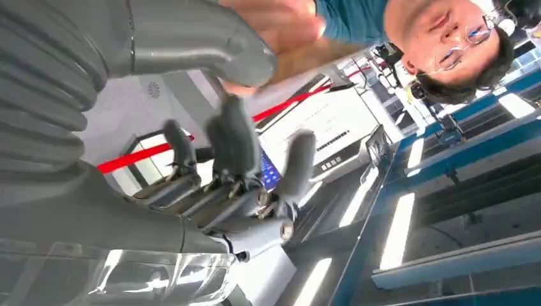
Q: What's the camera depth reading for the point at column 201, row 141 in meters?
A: 1.47 m.
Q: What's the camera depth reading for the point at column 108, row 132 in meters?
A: 2.77 m.
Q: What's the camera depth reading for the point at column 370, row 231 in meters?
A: 3.22 m.
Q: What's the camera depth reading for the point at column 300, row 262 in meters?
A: 3.79 m.
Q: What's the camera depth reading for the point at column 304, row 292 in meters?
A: 3.01 m.
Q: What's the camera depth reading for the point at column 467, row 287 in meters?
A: 2.02 m.
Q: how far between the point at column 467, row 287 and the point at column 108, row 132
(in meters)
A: 3.40 m.
